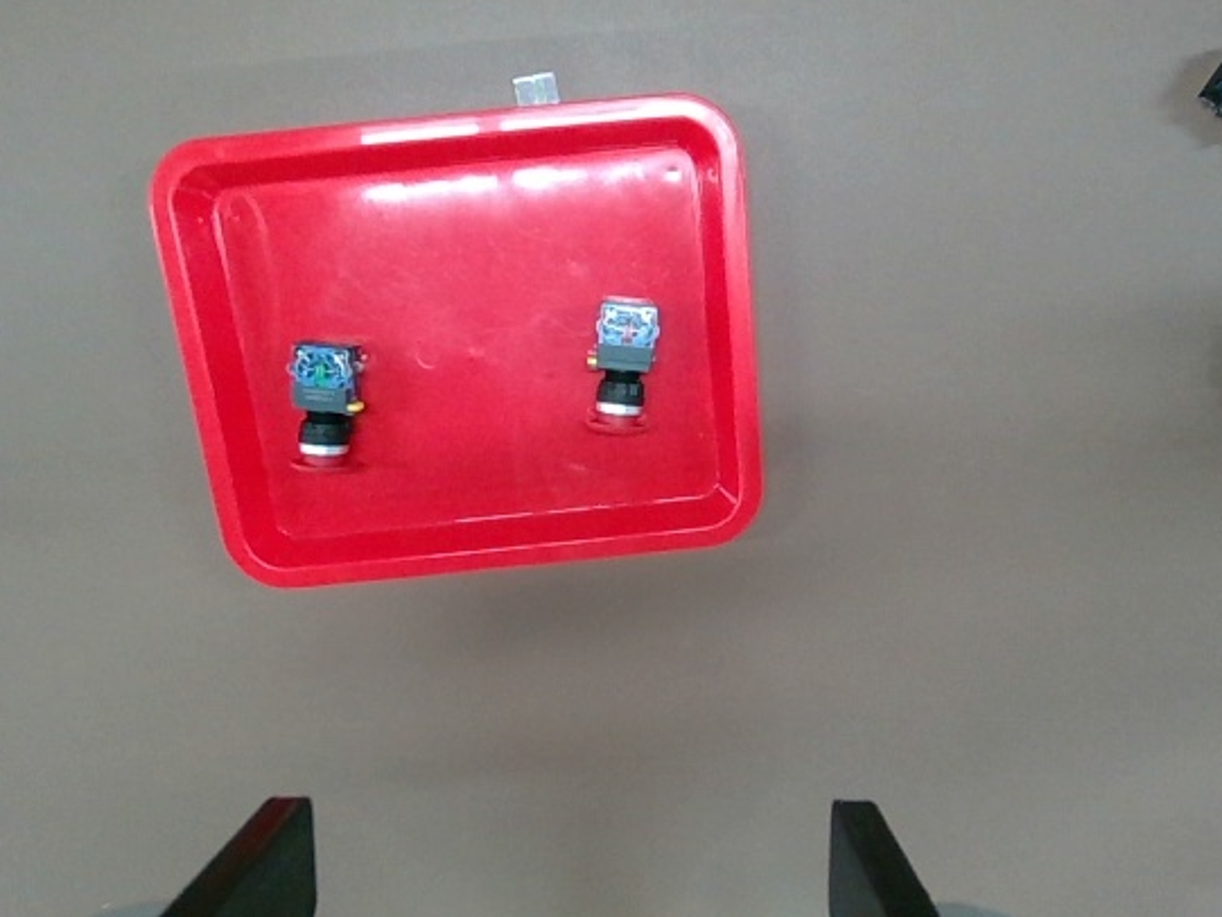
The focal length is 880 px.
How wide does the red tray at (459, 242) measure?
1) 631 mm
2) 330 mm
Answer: 2
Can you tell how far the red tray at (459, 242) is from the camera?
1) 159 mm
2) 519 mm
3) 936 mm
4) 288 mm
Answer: 2
